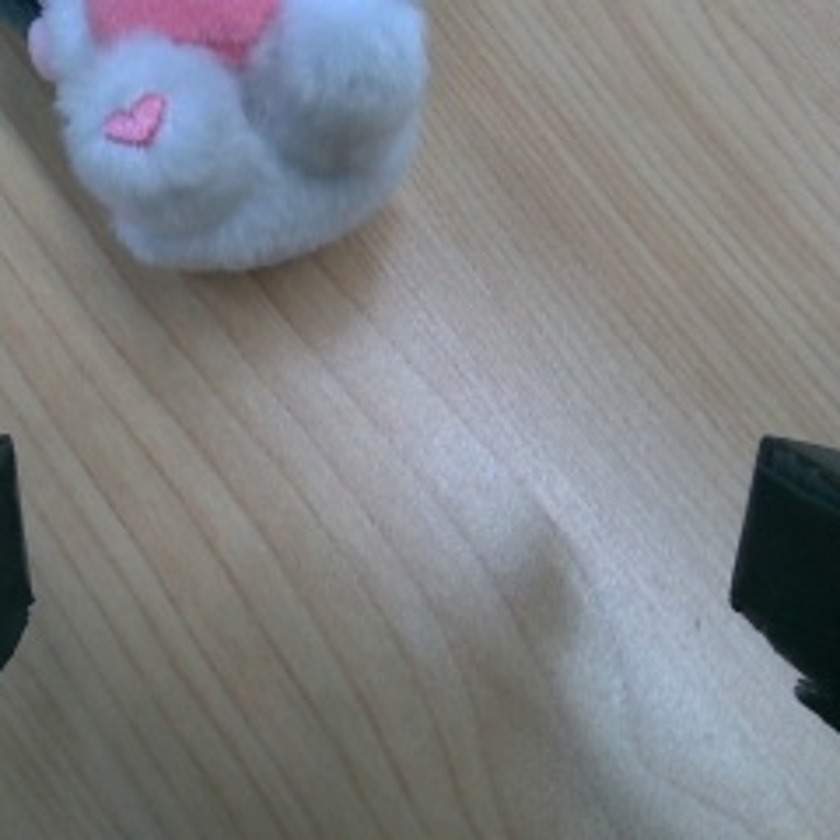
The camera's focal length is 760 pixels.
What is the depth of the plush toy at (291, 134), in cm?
10.4
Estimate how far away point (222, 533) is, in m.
0.133
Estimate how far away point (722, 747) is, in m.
0.125
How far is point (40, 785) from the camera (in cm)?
12.4
